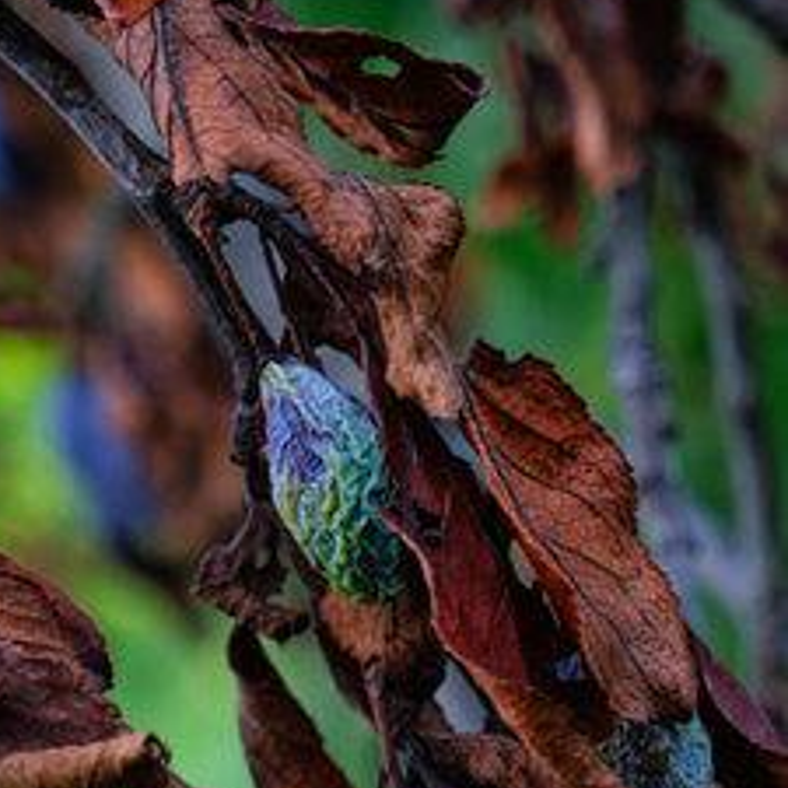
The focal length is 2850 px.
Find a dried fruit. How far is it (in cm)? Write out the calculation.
Pixel: (330, 481)
Opposite edges: (285, 362), (376, 604)
Apparent size = sqrt((376 - 285)^2 + (604 - 362)^2) = 259 px
Real size: about 2.9 cm
Depth = focal length * real size / apparent size = 2850 * 2.9 / 259 = 31.9 cm
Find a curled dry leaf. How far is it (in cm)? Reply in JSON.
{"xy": [260, 127], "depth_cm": 31.3}
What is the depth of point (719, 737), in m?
0.335
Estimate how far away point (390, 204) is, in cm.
31.3
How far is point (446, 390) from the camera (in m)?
0.310
